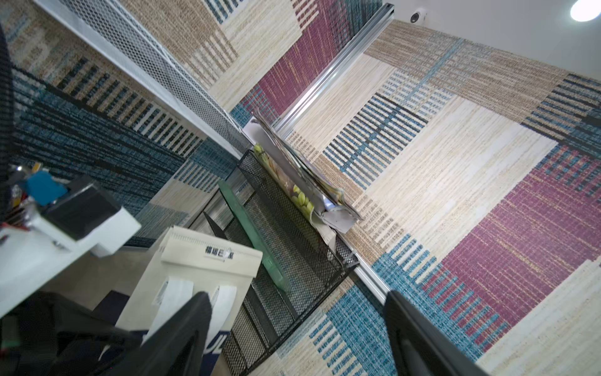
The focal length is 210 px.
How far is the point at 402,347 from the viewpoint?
0.08 metres

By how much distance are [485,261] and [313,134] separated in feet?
1.53

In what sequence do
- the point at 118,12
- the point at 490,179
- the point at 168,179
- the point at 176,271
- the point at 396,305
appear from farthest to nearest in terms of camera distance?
the point at 168,179
the point at 490,179
the point at 118,12
the point at 176,271
the point at 396,305

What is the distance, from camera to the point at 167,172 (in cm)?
52.1

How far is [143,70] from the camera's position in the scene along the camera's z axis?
34.6 cm

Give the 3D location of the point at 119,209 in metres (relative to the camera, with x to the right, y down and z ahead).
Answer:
(-0.129, 0.016, 0.153)

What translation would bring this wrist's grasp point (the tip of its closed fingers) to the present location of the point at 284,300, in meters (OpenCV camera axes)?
(-0.031, 0.207, 0.416)

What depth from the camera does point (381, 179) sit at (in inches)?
20.03

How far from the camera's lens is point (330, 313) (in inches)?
18.86

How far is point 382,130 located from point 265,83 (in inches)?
12.58

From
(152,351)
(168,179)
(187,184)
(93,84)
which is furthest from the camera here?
(187,184)

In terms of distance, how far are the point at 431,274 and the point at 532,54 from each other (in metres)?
0.48

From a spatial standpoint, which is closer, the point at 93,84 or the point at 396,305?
the point at 396,305

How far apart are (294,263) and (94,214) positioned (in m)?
0.45

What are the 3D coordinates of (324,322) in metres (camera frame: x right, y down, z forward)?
(0.062, 0.287, 0.478)

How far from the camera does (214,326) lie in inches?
8.86

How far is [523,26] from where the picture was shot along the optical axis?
42.4cm

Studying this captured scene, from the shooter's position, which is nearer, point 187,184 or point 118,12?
point 118,12

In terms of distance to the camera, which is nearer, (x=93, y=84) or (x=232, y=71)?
(x=93, y=84)

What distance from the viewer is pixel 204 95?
431mm

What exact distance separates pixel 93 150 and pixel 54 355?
0.40 meters

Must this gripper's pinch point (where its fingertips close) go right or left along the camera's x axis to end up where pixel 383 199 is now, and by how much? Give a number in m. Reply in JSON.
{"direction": "right", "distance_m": 0.201}

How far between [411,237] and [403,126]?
0.816ft

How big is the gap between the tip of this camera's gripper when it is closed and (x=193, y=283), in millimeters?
158

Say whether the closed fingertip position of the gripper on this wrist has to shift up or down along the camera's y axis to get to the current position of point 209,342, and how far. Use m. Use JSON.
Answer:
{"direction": "down", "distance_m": 0.107}

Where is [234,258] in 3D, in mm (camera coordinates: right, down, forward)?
(-69, 75, 235)

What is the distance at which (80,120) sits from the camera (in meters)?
0.36
